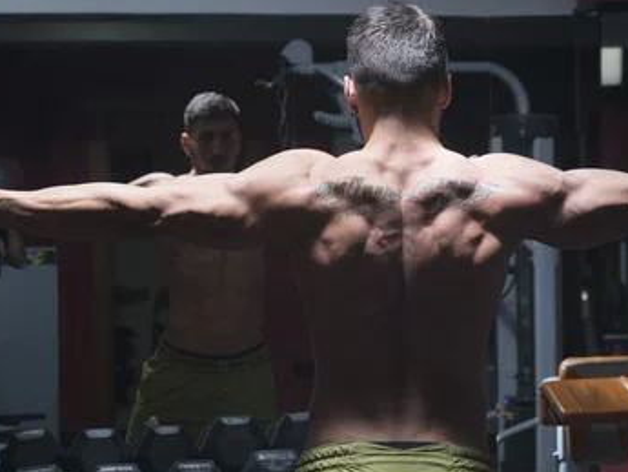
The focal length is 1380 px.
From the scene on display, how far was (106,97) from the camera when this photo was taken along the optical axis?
4.73 metres

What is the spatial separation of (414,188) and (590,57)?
9.30 ft

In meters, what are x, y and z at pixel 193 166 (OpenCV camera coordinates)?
(-0.41, -0.24, 4.72)

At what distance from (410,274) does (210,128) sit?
254 centimetres

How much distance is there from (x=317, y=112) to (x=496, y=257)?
2.50m

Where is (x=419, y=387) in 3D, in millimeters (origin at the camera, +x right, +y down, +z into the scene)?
(174, 249, 2274)

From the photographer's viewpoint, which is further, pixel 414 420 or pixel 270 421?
pixel 270 421

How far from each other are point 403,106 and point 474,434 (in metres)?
0.57

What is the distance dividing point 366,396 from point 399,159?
0.41 m

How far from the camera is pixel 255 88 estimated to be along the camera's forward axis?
15.5 ft

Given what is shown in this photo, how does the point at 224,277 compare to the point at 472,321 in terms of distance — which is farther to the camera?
the point at 224,277

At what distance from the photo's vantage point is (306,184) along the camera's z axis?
2329 mm

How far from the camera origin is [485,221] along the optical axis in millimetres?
2327

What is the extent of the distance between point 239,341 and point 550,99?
142 cm

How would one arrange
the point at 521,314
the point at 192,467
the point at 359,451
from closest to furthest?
the point at 359,451
the point at 192,467
the point at 521,314

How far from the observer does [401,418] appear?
7.43 feet

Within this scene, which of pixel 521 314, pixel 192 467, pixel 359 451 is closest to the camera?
pixel 359 451

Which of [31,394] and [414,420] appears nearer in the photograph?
[414,420]

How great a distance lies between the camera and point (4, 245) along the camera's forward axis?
4787mm

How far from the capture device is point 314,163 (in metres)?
2.38

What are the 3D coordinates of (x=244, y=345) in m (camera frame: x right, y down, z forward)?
(-0.24, 0.37, 4.75)

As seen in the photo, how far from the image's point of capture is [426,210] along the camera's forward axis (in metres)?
2.31

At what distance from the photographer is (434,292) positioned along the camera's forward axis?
2.28 meters
